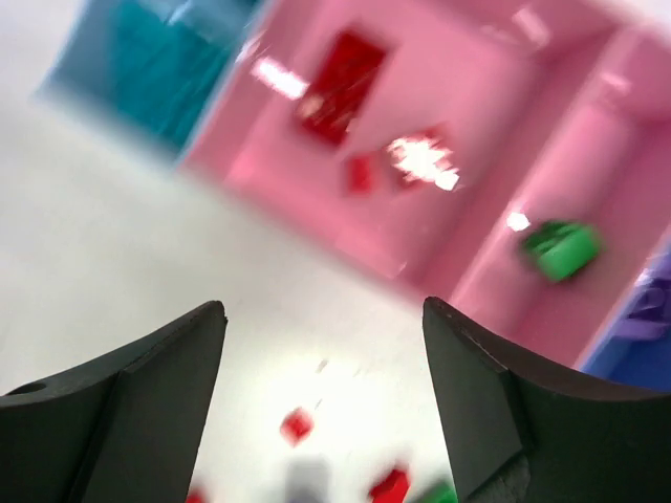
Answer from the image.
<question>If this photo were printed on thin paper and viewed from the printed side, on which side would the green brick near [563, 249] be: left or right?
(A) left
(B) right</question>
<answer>(B) right</answer>
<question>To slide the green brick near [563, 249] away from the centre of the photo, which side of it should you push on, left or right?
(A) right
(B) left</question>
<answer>(B) left</answer>
